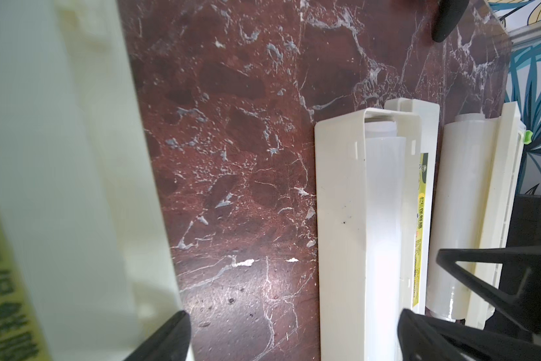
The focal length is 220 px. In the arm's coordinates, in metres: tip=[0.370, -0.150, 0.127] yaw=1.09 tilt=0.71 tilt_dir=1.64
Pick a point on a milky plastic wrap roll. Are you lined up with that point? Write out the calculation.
Milky plastic wrap roll: pixel (468, 142)
Spot straight below the gripper: (216, 247)
Error right in the picture ≈ 0.377 m
Error up in the picture ≈ 0.095 m
Picture right, in the arm's axes = (cos(yaw), sin(yaw)) = (cos(1.09), sin(1.09)) = (0.462, 0.887)
Picture up, in the arm's axes = (-sin(yaw), cos(yaw)) = (-0.887, 0.462)
Move = error right * picture right + error up * picture up = 0.377 * (0.462, 0.887) + 0.095 * (-0.887, 0.462) = (0.090, 0.378) m
Target = tip + move = (0.370, -0.150) + (0.090, 0.378) = (0.460, 0.228) m
Length of the move = sqrt(0.090^2 + 0.378^2) = 0.389 m
Lined up (within 0.02 m)? 0.389 >= 0.02, so no
